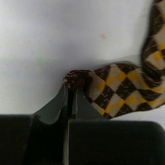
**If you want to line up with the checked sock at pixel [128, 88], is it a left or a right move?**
right

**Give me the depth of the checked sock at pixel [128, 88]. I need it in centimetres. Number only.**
18.0

